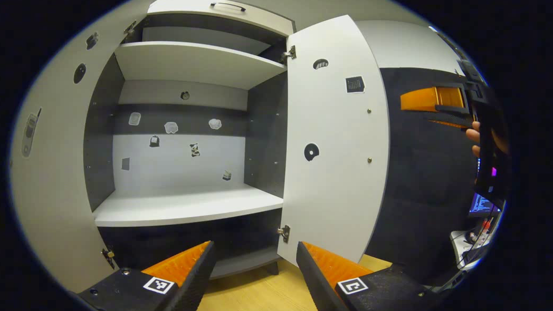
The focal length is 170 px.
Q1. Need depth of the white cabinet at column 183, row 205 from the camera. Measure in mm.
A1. Around 329mm.

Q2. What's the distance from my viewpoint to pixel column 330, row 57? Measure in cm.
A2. 31.5cm from the camera.

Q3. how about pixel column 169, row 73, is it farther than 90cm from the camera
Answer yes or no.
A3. No.

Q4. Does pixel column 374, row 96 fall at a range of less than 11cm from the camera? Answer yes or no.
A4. No.

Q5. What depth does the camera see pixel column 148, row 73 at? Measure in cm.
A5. It's roughly 36.9cm from the lens.

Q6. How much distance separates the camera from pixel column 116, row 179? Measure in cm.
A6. Roughly 35.6cm from the viewpoint.

